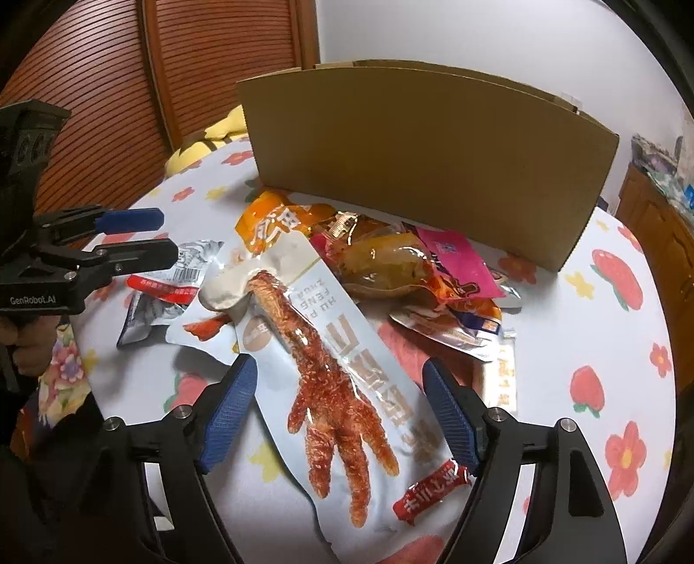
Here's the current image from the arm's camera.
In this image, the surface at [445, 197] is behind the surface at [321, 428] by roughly 0.084 m.
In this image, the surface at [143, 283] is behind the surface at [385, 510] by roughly 0.062 m.
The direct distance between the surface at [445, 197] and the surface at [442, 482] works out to 0.178 m.
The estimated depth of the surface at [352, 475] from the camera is 0.086 m.
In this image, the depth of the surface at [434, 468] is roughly 0.090 m.
